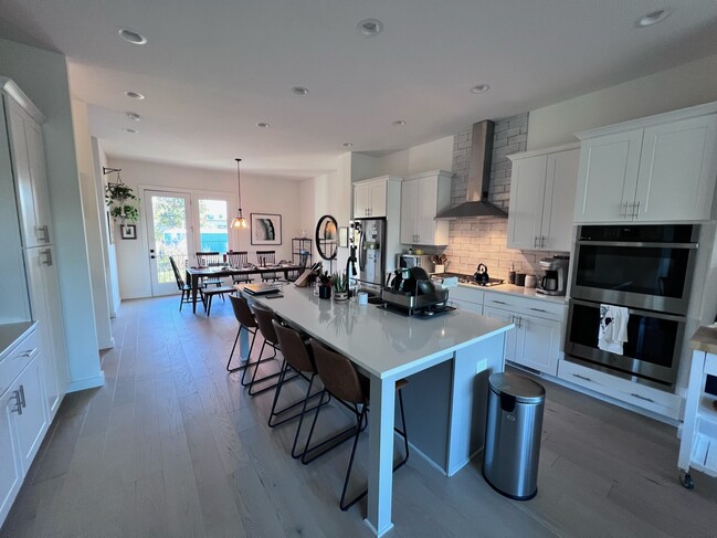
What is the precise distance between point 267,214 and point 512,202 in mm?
5886

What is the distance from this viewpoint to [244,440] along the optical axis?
2.05 meters

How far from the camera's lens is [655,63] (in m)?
2.30

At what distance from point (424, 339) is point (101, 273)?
3.96 meters

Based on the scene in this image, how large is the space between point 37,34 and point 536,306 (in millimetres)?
4484

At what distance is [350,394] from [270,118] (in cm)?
326

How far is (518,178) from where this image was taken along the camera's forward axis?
3.13 metres

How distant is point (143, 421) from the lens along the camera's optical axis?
88.0 inches

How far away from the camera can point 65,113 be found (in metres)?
2.37

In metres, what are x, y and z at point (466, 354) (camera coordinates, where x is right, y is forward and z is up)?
(0.62, 1.70, -0.49)

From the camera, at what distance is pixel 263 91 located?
9.21 feet

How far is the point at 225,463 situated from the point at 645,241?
3.34 meters

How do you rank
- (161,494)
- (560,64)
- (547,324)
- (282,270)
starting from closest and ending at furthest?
1. (161,494)
2. (560,64)
3. (547,324)
4. (282,270)

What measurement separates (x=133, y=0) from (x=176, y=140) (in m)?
3.14

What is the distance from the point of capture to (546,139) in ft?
10.3

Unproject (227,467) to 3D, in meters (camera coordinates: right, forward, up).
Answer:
(-0.81, 1.81, -1.22)

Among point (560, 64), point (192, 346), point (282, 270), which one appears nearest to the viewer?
point (560, 64)

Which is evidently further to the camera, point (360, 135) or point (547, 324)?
point (360, 135)

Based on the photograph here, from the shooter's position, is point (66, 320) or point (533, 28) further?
point (66, 320)

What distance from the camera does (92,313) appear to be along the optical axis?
262 centimetres

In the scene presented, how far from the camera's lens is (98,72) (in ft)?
8.32

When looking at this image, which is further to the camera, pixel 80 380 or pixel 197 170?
pixel 197 170

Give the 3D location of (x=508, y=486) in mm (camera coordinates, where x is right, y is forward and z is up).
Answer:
(827, 1622, -1198)
